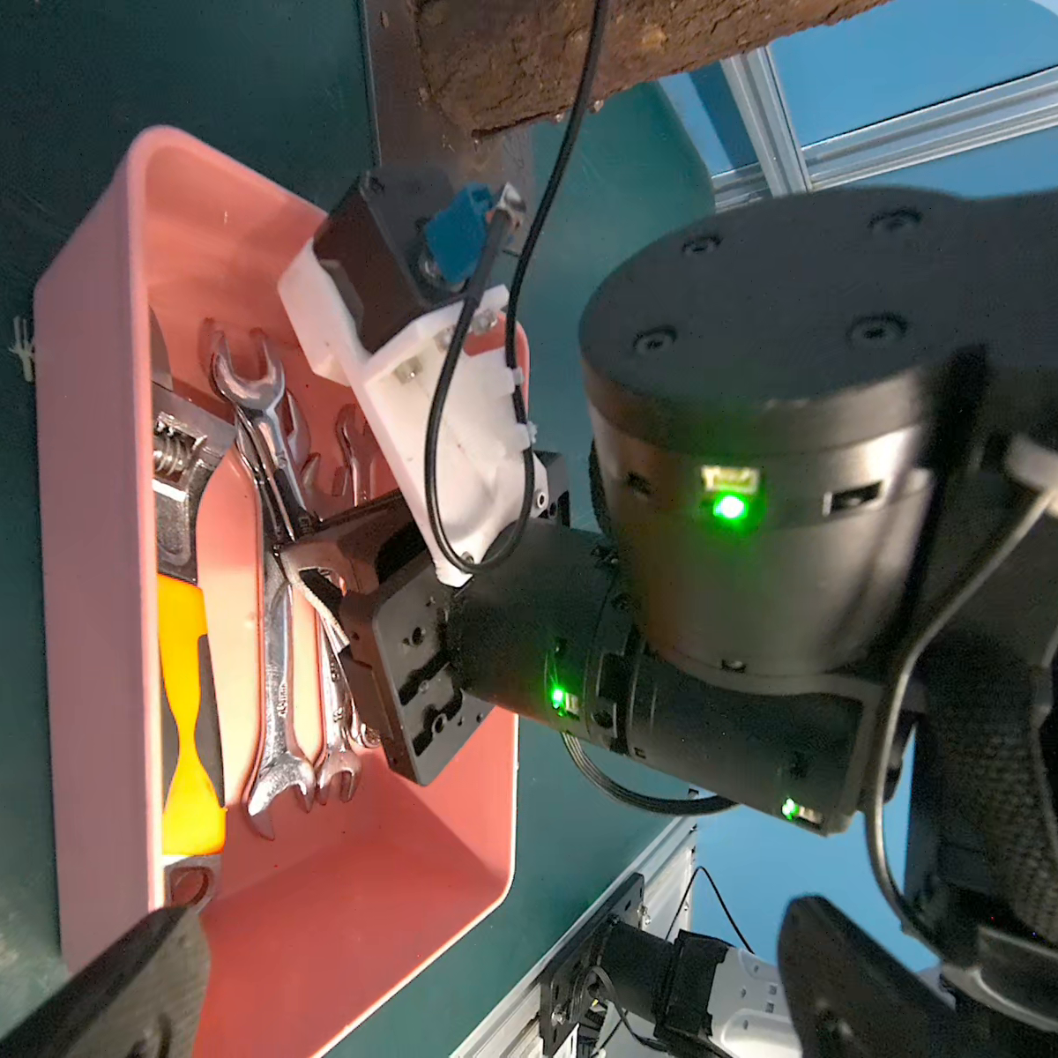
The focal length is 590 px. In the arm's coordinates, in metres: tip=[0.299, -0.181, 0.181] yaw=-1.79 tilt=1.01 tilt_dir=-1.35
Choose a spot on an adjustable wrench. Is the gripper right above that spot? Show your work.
Adjustable wrench: at (180, 639)
Going straight down, the gripper lands at: (71, 686)
Error right in the image ≈ 0.026 m
Error up in the image ≈ 0.011 m
Image right, in the arm's axes = (cos(yaw), sin(yaw)) = (cos(-1.79), sin(-1.79)) = (-0.217, -0.976)
Image up, in the arm's axes = (-sin(yaw), cos(yaw)) = (0.976, -0.217)
Move = error right × image right + error up × image up = 0.026 × (-0.217, -0.976) + 0.011 × (0.976, -0.217) = (0.005, -0.028) m
Target = tip + move = (0.299, -0.181) + (0.005, -0.028) = (0.304, -0.209) m
Distance to move = √(0.005² + (-0.028)²) = 0.028 m
Lined up (within 0.02 m)? 0.028 ≥ 0.02, so no
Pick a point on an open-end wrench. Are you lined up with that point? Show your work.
Open-end wrench: at (264, 431)
Going straight down, the gripper lands at: (71, 686)
Error right in the image ≈ 0.064 m
Error up in the image ≈ 0.079 m
Image right, in the arm's axes = (cos(yaw), sin(yaw)) = (cos(-1.79), sin(-1.79)) = (-0.217, -0.976)
Image up, in the arm's axes = (-sin(yaw), cos(yaw)) = (0.976, -0.217)
Move = error right × image right + error up × image up = 0.064 × (-0.217, -0.976) + 0.079 × (0.976, -0.217) = (0.063, -0.080) m
Target = tip + move = (0.299, -0.181) + (0.063, -0.080) = (0.362, -0.261) m
Distance to move = √(0.063² + (-0.080)²) = 0.102 m
Lined up (within 0.02 m)? 0.102 ≥ 0.02, so no
